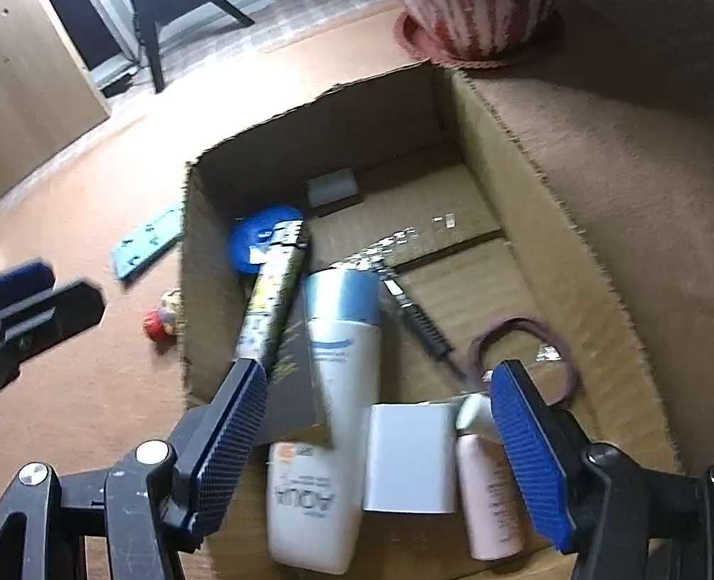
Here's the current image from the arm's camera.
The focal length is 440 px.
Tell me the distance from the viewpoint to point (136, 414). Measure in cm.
It's roughly 25.1 centimetres from the lens.
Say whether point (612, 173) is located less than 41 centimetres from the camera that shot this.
yes
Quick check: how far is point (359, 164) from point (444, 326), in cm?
I'd say 12.2 centimetres.
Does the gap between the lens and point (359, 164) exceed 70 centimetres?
no
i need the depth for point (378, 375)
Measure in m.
Roughly 0.203 metres from the viewpoint.
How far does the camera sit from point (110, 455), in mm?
Its depth is about 241 millimetres.
